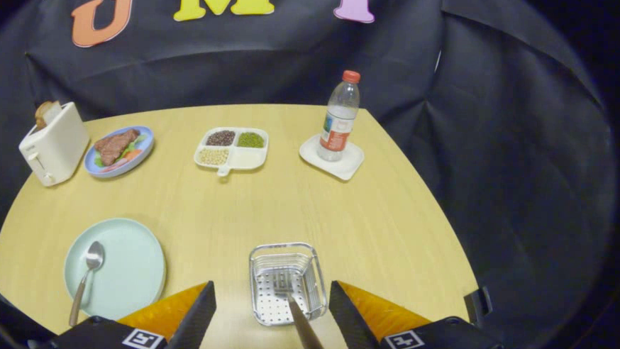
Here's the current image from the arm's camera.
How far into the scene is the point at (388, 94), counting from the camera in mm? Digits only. 864
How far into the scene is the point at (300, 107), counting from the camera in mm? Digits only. 742
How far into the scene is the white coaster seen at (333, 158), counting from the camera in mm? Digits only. 503
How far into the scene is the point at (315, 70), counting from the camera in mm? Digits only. 783
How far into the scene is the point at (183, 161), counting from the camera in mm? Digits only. 463
